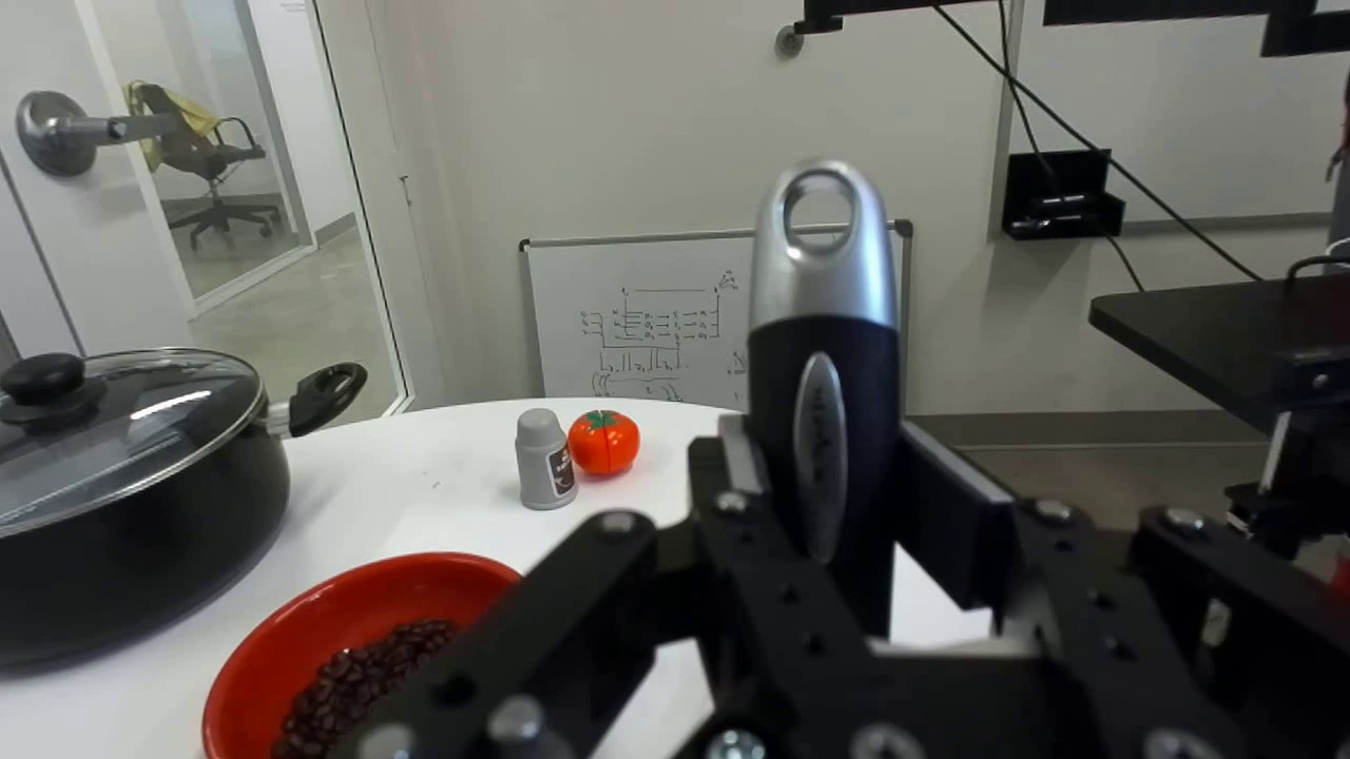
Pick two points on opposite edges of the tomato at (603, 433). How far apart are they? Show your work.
Actual span ≈ 5.3 cm
Opposite edges: (603, 410), (603, 474)
Span in pixels = 474 - 410 = 64 px
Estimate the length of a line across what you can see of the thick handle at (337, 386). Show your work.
Actual span ≈ 6.2 cm
Opposite edges: (289, 416), (366, 370)
Span in pixels = sqrt((366 - 289)^2 + (416 - 370)^2) = 90 px
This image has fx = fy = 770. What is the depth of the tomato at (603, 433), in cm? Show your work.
Distance = focal length * actual span / span in pixels = 770 * 5.3 / 64 = 63.8 cm
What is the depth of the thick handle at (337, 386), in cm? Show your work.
Distance = focal length * actual span / span in pixels = 770 * 6.2 / 90 = 53.0 cm
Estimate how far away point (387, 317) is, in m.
1.664
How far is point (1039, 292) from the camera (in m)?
2.001
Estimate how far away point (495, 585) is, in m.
0.451
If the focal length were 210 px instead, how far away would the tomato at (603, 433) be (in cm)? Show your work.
Distance = focal length * actual span / span in pixels = 210 * 5.3 / 64 = 17.4 cm
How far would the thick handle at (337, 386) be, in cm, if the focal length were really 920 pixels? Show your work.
Distance = focal length * actual span / span in pixels = 920 * 6.2 / 90 = 63.4 cm
